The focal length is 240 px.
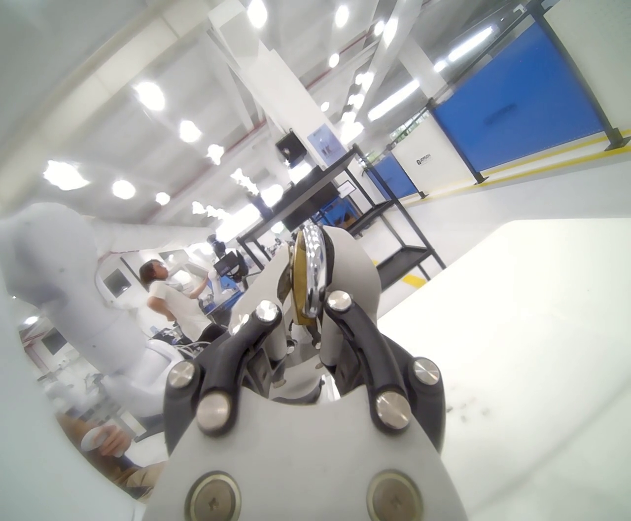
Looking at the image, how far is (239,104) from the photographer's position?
3747mm

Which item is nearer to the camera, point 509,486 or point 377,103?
point 509,486

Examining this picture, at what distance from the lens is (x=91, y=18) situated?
1.755 metres

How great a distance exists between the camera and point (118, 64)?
204.2 centimetres

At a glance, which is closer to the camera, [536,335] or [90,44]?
[536,335]

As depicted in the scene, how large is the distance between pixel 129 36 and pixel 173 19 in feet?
1.425

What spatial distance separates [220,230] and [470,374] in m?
5.991

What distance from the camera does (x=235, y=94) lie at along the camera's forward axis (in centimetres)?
353.3

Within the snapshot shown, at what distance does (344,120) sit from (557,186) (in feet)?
15.450

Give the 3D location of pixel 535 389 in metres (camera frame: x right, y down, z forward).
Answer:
(0.257, 0.158, 0.250)

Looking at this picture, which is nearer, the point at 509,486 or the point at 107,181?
the point at 509,486

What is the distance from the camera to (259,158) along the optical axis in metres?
5.254

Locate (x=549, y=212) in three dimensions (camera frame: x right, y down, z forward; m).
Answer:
(1.581, -0.255, 1.471)

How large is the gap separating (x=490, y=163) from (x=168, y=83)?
382.3 centimetres

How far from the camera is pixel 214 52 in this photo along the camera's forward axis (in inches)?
107.34

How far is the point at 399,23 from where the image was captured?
344.7cm

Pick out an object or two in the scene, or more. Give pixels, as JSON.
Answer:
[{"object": "padlock", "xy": [301, 281]}]

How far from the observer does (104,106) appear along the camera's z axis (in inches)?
92.80
